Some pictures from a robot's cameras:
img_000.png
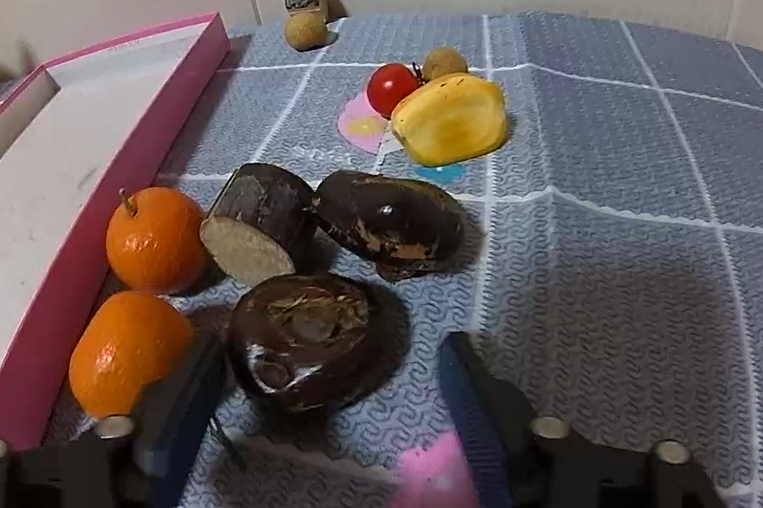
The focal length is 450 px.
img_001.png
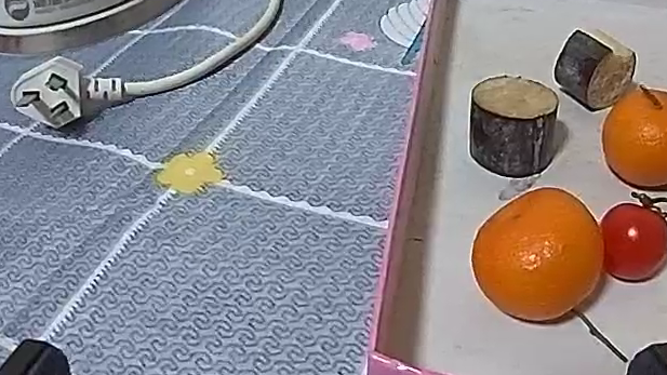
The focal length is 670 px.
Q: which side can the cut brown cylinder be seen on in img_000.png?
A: left
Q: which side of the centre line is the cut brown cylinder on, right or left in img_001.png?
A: right
